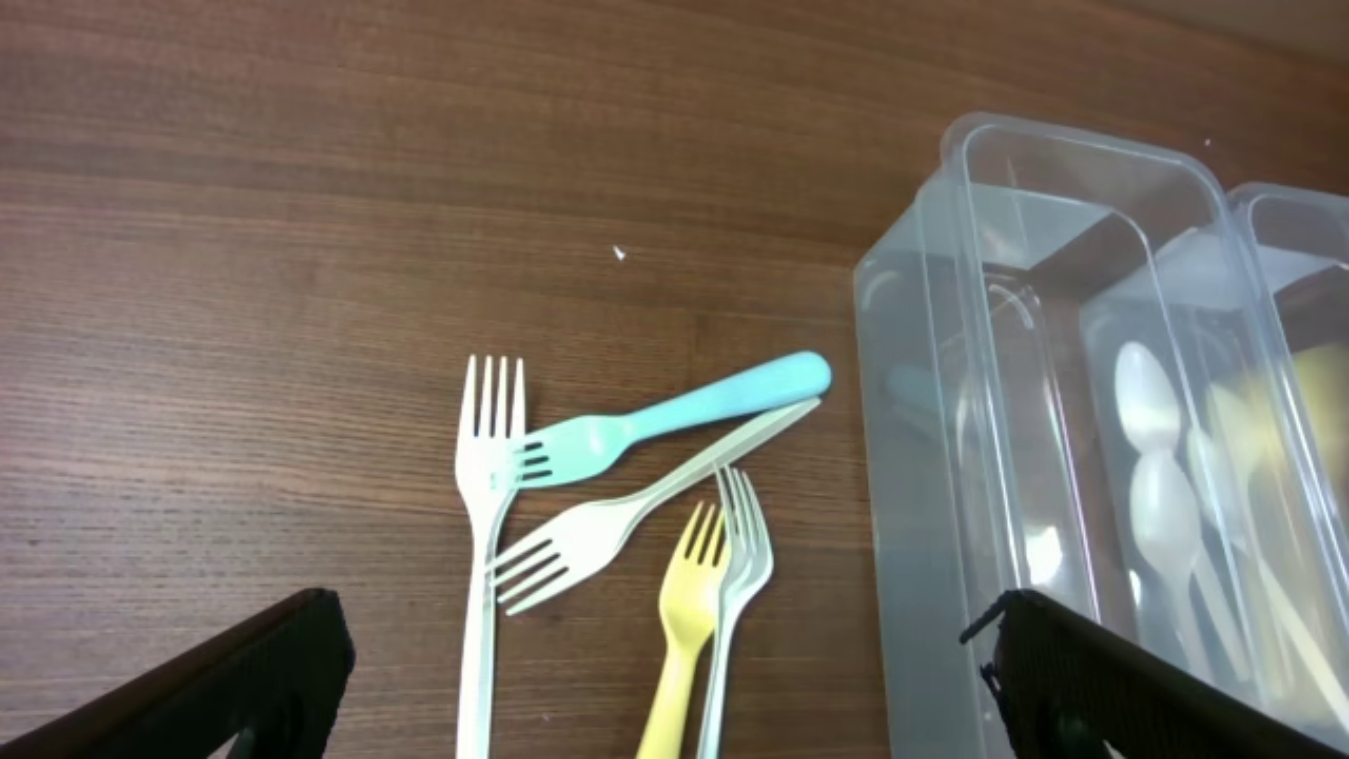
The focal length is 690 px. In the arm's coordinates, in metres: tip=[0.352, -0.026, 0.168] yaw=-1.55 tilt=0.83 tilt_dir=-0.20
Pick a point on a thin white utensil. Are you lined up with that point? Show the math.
Thin white utensil: at (570, 549)
Spot straight below the gripper: (558, 625)
Error right in the image ≈ 0.003 m
Error up in the image ≈ 0.028 m
Image right, in the arm's axes = (cos(yaw), sin(yaw)) = (cos(-1.55), sin(-1.55)) = (0.021, -1.000)
Image up, in the arm's axes = (-sin(yaw), cos(yaw)) = (1.000, 0.021)
Move = error right × image right + error up × image up = 0.003 × (0.021, -1.000) + 0.028 × (1.000, 0.021) = (0.028, -0.002) m
Goal = tip + move = (0.352, -0.026) + (0.028, -0.002) = (0.380, -0.028) m
Length of the move = √(0.028² + (-0.002)²) = 0.028 m
Lined up (within 0.02 m)? 0.028 ≥ 0.02, so no
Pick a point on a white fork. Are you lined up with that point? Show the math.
White fork: at (485, 477)
Spot straight below the gripper: (558, 625)
Error right in the image ≈ -0.032 m
Error up in the image ≈ 0.055 m
Image right, in the arm's axes = (cos(yaw), sin(yaw)) = (cos(-1.55), sin(-1.55)) = (0.021, -1.000)
Image up, in the arm's axes = (-sin(yaw), cos(yaw)) = (1.000, 0.021)
Move = error right × image right + error up × image up = -0.032 × (0.021, -1.000) + 0.055 × (1.000, 0.021) = (0.054, 0.033) m
Goal = tip + move = (0.352, -0.026) + (0.054, 0.033) = (0.406, 0.007) m
Length of the move = √(0.054² + 0.033²) = 0.063 m
Lined up (within 0.02 m)? 0.063 ≥ 0.02, so no
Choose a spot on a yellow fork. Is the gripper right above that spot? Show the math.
Yellow fork: at (696, 570)
Spot straight below the gripper: (558, 625)
Error right in the image ≈ 0.054 m
Error up in the image ≈ 0.022 m
Image right, in the arm's axes = (cos(yaw), sin(yaw)) = (cos(-1.55), sin(-1.55)) = (0.021, -1.000)
Image up, in the arm's axes = (-sin(yaw), cos(yaw)) = (1.000, 0.021)
Move = error right × image right + error up × image up = 0.054 × (0.021, -1.000) + 0.022 × (1.000, 0.021) = (0.023, -0.054) m
Goal = tip + move = (0.352, -0.026) + (0.023, -0.054) = (0.375, -0.080) m
Length of the move = √(0.023² + (-0.054)²) = 0.059 m
Lined up (within 0.02 m)? 0.059 ≥ 0.02, so no
